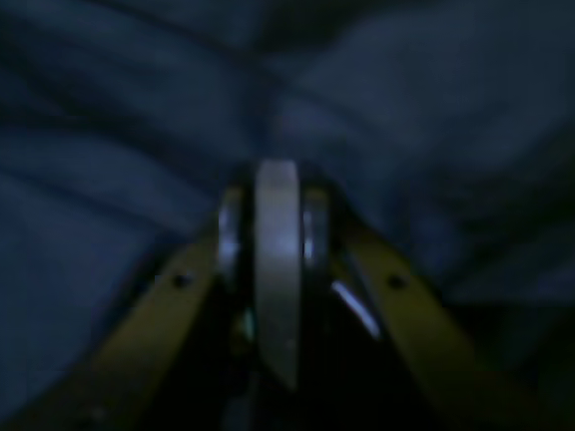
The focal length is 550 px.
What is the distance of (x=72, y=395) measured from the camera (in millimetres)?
60

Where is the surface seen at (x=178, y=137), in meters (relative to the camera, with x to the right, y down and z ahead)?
(-0.026, -0.019, 0.130)

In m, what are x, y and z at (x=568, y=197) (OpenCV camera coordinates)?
(0.057, -0.004, 0.112)

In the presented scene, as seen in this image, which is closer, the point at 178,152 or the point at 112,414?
the point at 112,414

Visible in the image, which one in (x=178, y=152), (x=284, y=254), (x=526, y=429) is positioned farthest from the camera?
(x=178, y=152)

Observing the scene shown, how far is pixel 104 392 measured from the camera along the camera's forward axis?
61 millimetres

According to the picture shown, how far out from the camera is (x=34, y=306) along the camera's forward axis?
131 millimetres

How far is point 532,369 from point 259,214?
6.4 centimetres

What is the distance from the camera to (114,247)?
0.420ft

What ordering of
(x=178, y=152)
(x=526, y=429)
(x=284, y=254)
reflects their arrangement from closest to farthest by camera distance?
1. (x=526, y=429)
2. (x=284, y=254)
3. (x=178, y=152)

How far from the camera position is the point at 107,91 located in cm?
13.4

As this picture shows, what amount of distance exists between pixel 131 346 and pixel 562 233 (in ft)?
0.29

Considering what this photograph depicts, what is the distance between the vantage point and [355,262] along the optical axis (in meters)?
0.09

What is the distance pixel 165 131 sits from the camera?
0.429ft

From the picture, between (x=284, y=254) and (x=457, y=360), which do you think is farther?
(x=284, y=254)

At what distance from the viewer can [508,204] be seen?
113 mm

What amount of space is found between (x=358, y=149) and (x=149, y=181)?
0.05 m

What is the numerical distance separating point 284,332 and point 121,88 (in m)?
0.08

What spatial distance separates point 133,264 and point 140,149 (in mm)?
28

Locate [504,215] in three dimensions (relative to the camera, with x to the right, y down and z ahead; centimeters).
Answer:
(4.5, 0.0, 11.3)

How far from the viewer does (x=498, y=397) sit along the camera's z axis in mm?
60
